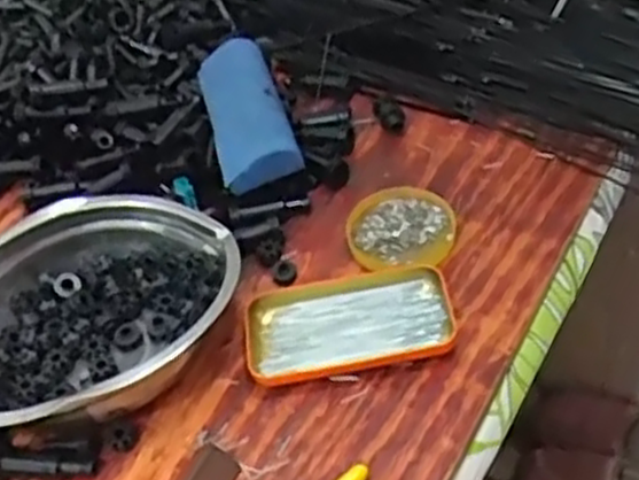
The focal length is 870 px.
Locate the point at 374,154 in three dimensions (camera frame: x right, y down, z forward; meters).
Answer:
(0.049, -0.076, 0.772)

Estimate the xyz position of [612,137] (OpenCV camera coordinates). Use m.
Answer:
(0.257, -0.090, 0.746)

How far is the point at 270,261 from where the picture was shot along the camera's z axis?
688mm

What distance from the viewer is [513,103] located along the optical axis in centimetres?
78.2

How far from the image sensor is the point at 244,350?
0.626 metres

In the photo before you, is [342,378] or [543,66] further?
[543,66]

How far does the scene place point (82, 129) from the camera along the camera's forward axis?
2.572 ft

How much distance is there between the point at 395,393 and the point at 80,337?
0.763 ft

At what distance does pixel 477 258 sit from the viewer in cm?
66.5

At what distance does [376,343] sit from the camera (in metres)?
0.615

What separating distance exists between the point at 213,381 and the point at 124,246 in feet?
0.448

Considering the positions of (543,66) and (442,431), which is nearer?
(442,431)

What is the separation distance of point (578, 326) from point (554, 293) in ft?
2.282

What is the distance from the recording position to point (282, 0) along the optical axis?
87.2 centimetres

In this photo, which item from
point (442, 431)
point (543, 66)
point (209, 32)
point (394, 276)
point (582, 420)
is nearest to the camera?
point (442, 431)

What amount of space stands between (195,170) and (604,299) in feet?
2.497

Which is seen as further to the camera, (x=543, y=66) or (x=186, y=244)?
(x=543, y=66)

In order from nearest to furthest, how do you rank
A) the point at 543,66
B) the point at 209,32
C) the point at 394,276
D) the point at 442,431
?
1. the point at 442,431
2. the point at 394,276
3. the point at 543,66
4. the point at 209,32

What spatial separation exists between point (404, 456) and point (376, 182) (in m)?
0.268

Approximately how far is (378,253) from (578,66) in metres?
0.282

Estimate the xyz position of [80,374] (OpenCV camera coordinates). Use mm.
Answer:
(-167, 95, 630)

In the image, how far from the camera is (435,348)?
0.587 m

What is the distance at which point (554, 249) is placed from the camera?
0.659 metres
